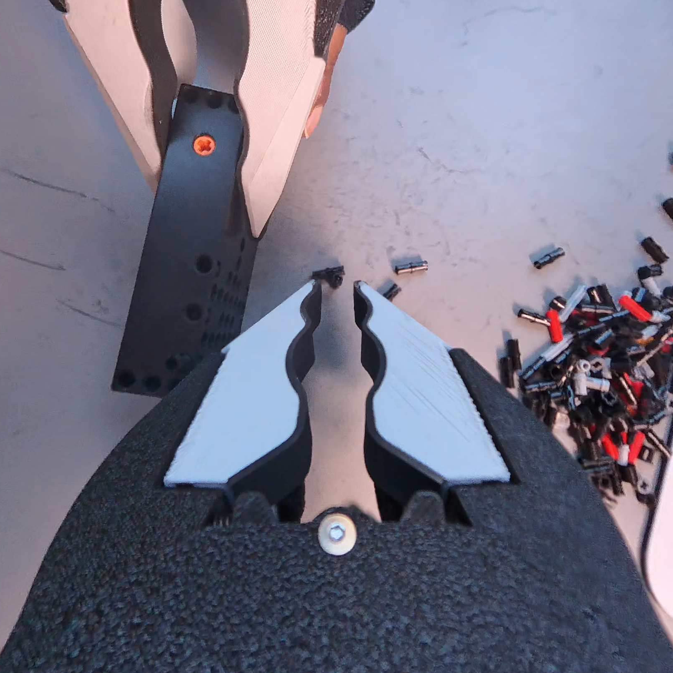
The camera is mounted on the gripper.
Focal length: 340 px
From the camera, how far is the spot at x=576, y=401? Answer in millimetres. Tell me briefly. The spot at x=576, y=401 lies at roughly 170 mm from the camera.
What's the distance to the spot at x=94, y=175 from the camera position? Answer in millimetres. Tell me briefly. From the viewpoint of this photo, the spot at x=94, y=175 is 162 mm away.
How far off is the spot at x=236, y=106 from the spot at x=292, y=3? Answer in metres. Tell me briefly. From the spot at x=292, y=3 to the spot at x=236, y=106 it is 0.035 m.
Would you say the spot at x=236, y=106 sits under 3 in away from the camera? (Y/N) N
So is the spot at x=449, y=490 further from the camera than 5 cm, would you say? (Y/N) Y
